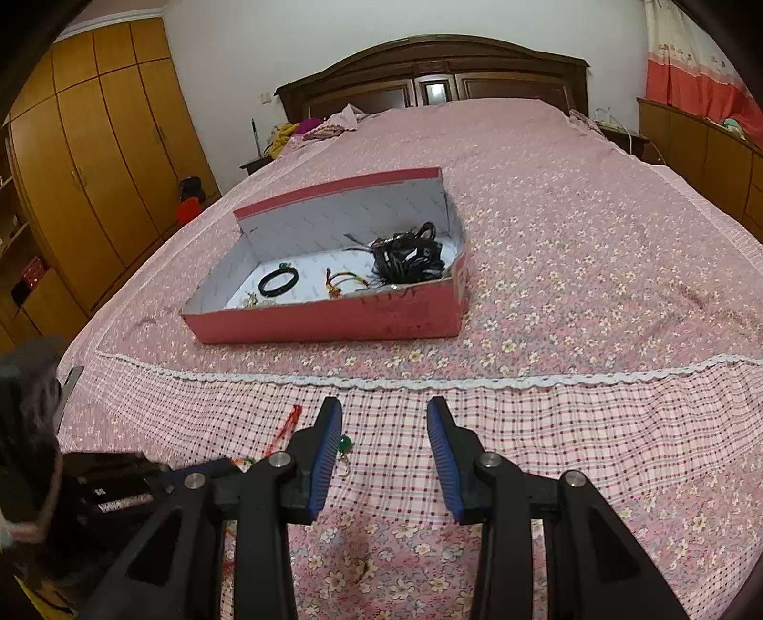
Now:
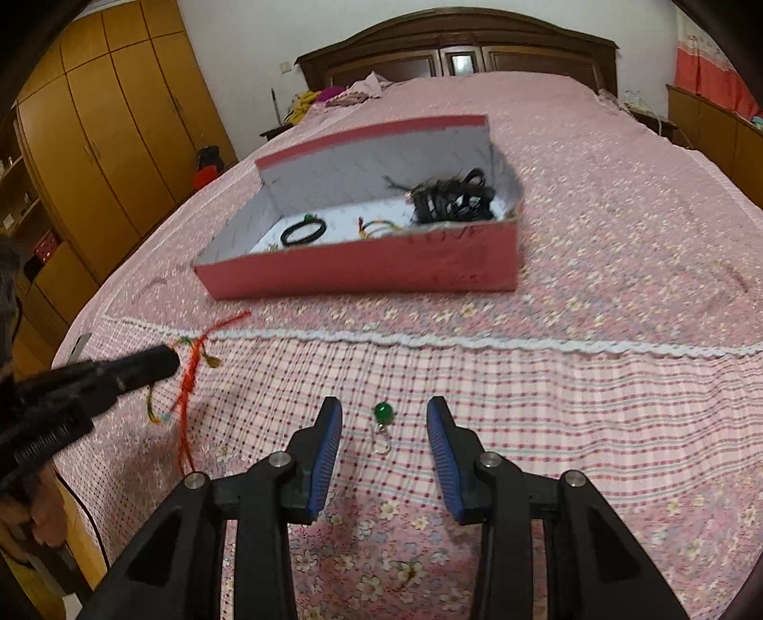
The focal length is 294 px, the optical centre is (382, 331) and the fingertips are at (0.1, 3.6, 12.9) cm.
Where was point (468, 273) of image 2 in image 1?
[414, 324]
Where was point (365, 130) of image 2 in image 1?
[331, 185]
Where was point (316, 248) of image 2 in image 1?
[287, 306]
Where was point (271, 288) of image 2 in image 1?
[251, 336]
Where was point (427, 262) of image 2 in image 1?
[379, 316]
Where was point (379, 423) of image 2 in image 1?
[340, 451]
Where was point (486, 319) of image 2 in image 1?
[430, 363]
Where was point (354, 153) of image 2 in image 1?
[322, 206]
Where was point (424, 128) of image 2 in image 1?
[384, 182]
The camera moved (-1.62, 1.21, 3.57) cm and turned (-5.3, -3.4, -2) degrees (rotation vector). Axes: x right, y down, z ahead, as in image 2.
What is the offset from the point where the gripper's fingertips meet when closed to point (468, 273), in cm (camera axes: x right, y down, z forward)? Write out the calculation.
Same point in image 1: (414, 324)
Lens distortion: too large to triangulate
Depth by eye ≈ 17.1 cm
Right of the camera ≈ 5.2 cm
Down from the camera ≈ -3.5 cm
Offset = (right, down, depth) − fingertips = (5.2, -3.5, 17.1) − (0.1, 3.6, 12.9) = (5.1, -7.1, 4.2) cm
Is that point where the fingertips would close? no
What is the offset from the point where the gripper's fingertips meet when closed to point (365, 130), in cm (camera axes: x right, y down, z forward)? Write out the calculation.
Same point in image 1: (331, 185)
Lens distortion: too large to triangulate
Depth by eye ≈ 24.6 cm
Right of the camera ≈ -1.7 cm
Down from the camera ≈ -20.2 cm
Offset = (right, down, depth) − fingertips = (-1.7, -20.2, 24.6) − (0.1, 3.6, 12.9) = (-1.8, -23.8, 11.7) cm
Is that point where the fingertips would close? no
